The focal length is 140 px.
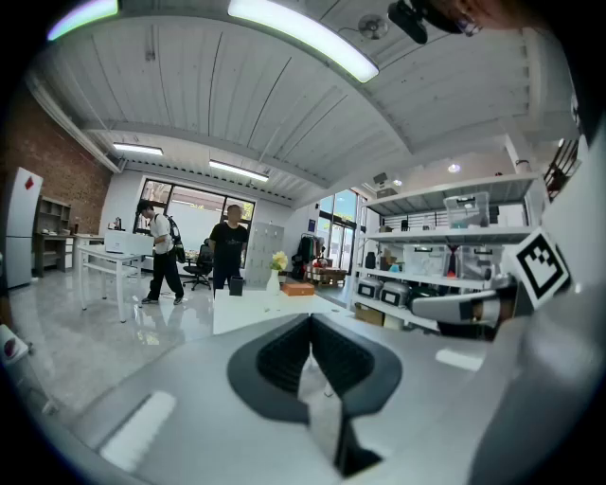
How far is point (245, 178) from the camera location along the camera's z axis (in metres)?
3.478

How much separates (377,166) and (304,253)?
3.284 metres

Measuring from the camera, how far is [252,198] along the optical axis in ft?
13.858

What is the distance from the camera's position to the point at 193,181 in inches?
126.15

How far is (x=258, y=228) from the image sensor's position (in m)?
3.775

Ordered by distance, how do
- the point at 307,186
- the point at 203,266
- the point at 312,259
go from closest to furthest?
the point at 203,266, the point at 307,186, the point at 312,259

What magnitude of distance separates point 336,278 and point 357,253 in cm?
268.9

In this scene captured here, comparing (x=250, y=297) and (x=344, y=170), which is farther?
(x=344, y=170)

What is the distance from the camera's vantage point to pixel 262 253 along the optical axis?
3836mm

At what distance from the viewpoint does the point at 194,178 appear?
10.297 ft

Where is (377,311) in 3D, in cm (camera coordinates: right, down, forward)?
(81.7, 78.9, 144.2)

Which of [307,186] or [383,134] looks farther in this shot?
[307,186]

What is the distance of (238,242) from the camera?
1810 mm

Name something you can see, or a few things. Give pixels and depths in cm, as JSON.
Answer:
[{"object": "table", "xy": [247, 308], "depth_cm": 73.3}]

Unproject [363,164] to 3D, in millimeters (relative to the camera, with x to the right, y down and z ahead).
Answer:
(1077, -1466, 2387)

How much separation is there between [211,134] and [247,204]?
2.589 metres

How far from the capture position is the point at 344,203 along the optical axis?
6.346 m

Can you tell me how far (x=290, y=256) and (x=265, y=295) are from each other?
12.425 ft
